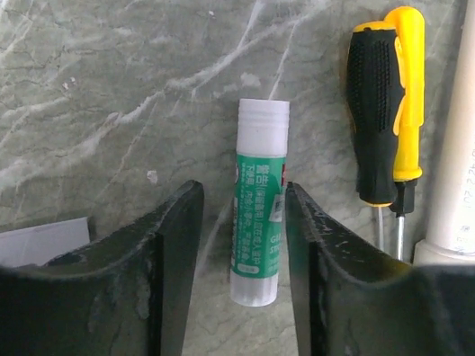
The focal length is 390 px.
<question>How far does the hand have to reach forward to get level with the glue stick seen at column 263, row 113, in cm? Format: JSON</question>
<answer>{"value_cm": 1.7}</answer>
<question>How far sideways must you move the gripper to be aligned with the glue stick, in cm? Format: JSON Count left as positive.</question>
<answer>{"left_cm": -0.8}</answer>
